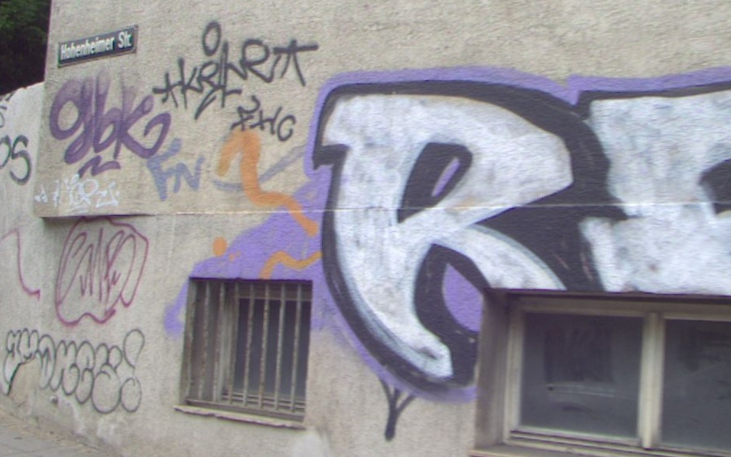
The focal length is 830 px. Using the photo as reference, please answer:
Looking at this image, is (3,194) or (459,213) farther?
(3,194)

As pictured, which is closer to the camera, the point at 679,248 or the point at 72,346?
the point at 679,248

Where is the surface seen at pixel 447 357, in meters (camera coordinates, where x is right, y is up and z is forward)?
(0.41, -0.62, 4.06)

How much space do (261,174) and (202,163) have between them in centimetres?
51

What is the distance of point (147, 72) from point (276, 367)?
207 cm

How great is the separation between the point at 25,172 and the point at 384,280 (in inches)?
135

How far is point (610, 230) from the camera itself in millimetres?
3695

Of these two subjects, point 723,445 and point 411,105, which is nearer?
point 723,445

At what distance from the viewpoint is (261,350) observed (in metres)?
5.16

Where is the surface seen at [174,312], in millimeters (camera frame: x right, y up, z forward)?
(-1172, -503, 5179)

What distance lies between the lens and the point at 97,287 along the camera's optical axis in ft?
18.6

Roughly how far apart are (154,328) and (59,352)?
999mm

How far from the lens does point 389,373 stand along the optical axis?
424 cm

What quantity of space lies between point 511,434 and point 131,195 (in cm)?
293

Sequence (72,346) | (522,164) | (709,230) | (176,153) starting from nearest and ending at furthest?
(709,230)
(522,164)
(176,153)
(72,346)

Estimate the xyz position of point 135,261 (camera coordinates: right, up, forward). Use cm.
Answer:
(-149, -22, 550)

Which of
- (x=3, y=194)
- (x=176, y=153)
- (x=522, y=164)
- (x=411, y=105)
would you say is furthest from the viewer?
(x=3, y=194)

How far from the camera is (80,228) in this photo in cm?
585

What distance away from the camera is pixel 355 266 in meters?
4.46

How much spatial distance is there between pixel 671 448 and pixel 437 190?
1.66 metres

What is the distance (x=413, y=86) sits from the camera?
176 inches

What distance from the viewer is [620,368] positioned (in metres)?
3.89

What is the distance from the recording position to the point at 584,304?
158 inches
